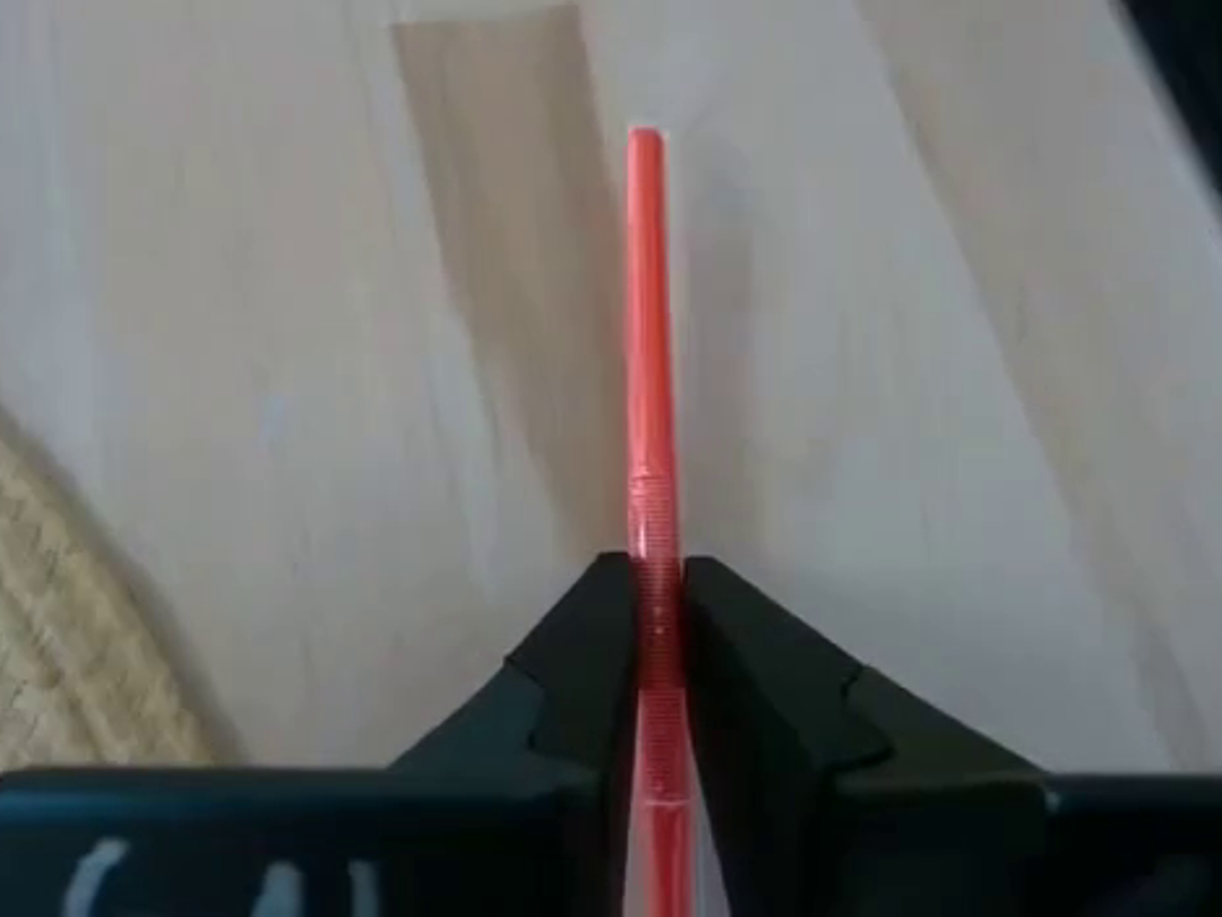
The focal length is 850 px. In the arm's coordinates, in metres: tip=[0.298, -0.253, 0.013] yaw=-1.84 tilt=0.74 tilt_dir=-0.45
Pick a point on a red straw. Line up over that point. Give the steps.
Red straw: at (647, 548)
Going straight down, the gripper lands at: (645, 625)
Error right in the picture: about -0.004 m
Error up in the picture: about 0.005 m
Picture right, in the arm's axes = (cos(yaw), sin(yaw)) = (cos(-1.84), sin(-1.84)) = (-0.266, -0.964)
Picture up, in the arm's axes = (-sin(yaw), cos(yaw)) = (0.964, -0.266)
Move = error right * picture right + error up * picture up = -0.004 * (-0.266, -0.964) + 0.005 * (0.964, -0.266) = (0.006, 0.003) m
Goal = tip + move = (0.298, -0.253) + (0.006, 0.003) = (0.304, -0.250) m
Distance to move = sqrt(0.006^2 + 0.003^2) = 0.007 m
Lined up already (within 0.02 m)? 0.007 < 0.02, so yes
